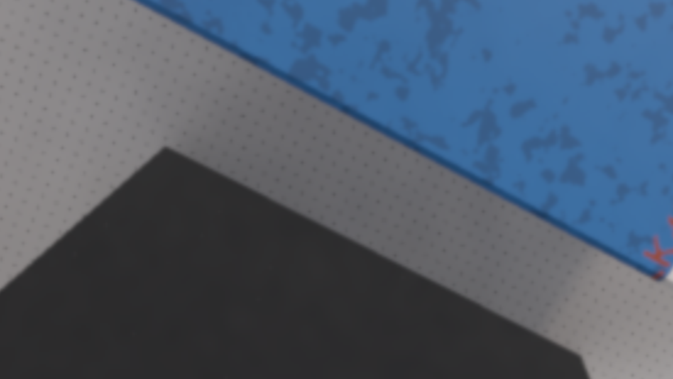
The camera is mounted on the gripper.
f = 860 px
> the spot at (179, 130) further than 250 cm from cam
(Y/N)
N
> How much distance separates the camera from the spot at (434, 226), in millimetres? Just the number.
1145
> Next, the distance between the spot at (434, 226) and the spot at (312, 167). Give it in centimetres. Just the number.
18.0
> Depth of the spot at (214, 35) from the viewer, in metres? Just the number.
0.154
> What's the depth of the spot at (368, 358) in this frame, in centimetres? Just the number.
87.0
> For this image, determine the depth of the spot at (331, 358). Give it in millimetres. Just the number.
834
